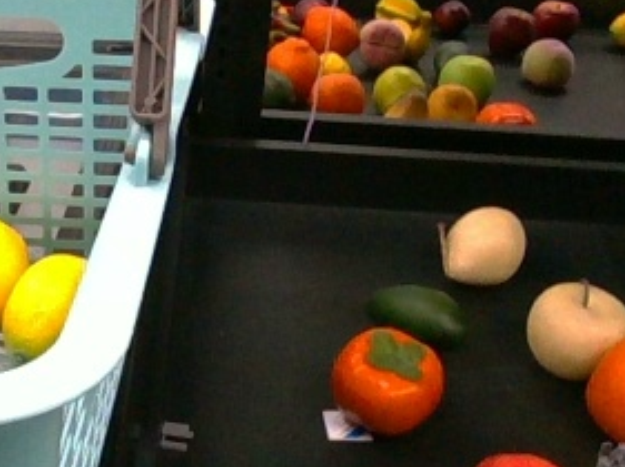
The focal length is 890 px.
I'd like the distance from the camera to the spot at pixel (590, 428).
=> 76.8 cm
Given the spot at pixel (501, 341) and the spot at pixel (528, 16), return the one closer to the camera.
=> the spot at pixel (501, 341)
Give an estimate of the distance between the spot at pixel (528, 16) and the spot at pixel (612, 323).
=> 100.2 cm
What's farther from the viewpoint: the spot at pixel (363, 394) or the spot at pixel (548, 330)?
=> the spot at pixel (548, 330)
Say the depth of the spot at pixel (612, 323).
=> 79.9 cm
Can you tell how far the spot at pixel (36, 121) is from the camera?
=> 53.0 cm
